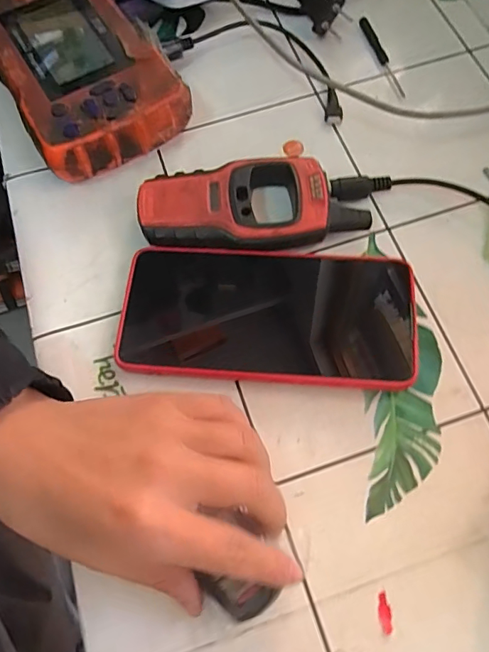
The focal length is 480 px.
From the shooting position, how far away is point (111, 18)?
31.7cm

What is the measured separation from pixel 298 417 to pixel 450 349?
92 mm

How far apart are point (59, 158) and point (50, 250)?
0.055m

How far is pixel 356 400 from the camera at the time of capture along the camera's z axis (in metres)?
0.255

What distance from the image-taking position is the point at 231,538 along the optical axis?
186 mm

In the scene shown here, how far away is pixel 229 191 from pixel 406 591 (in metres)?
0.227

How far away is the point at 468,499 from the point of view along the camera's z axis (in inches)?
9.21

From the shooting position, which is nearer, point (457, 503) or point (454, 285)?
point (457, 503)

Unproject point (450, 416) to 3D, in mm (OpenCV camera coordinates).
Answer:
(109, 48, 250)

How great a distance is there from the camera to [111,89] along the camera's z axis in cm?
29.3

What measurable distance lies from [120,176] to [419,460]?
24.9cm

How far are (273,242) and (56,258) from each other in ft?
0.438

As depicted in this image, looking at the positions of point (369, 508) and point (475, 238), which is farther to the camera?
point (475, 238)

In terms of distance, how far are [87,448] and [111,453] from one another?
0.010 m

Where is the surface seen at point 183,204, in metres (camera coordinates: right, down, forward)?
(-0.035, -0.070, 0.276)

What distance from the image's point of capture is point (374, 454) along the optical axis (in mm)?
244

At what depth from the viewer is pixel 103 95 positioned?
292 millimetres

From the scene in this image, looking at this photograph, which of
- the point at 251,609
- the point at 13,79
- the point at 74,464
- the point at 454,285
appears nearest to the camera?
the point at 74,464

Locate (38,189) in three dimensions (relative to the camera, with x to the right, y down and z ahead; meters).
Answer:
(-0.135, -0.090, 0.314)

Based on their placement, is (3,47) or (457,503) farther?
(3,47)

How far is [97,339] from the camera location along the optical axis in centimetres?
27.3

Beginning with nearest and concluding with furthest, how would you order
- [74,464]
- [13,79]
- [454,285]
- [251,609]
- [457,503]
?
[74,464] → [251,609] → [457,503] → [454,285] → [13,79]

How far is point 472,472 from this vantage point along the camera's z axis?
23.9 cm
